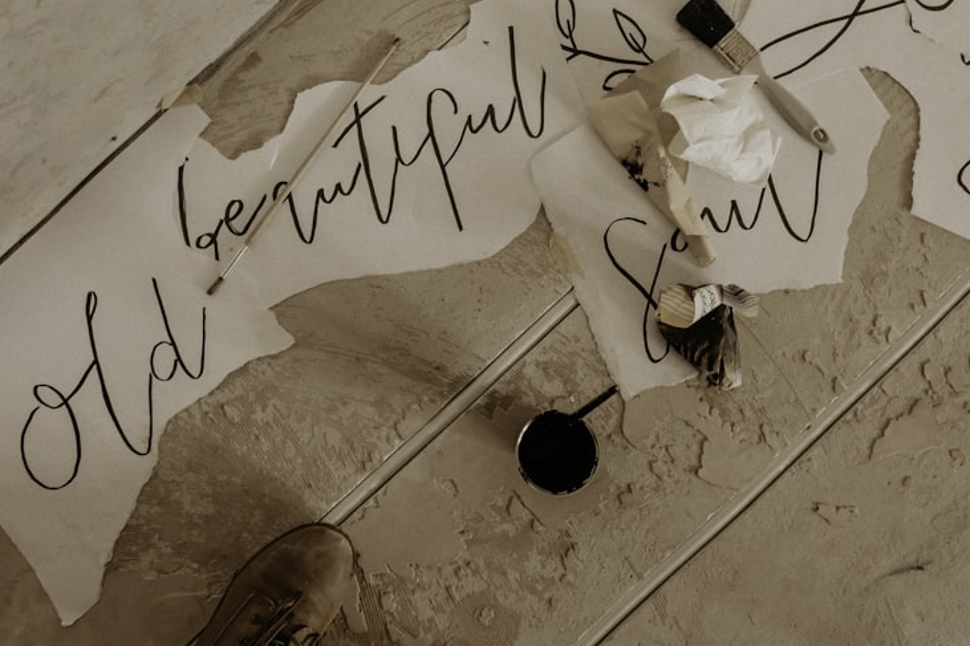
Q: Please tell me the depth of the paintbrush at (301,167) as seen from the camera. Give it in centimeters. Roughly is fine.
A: 87
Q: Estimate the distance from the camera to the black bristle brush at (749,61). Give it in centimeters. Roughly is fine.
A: 87
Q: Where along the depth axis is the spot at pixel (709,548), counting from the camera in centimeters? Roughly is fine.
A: 88
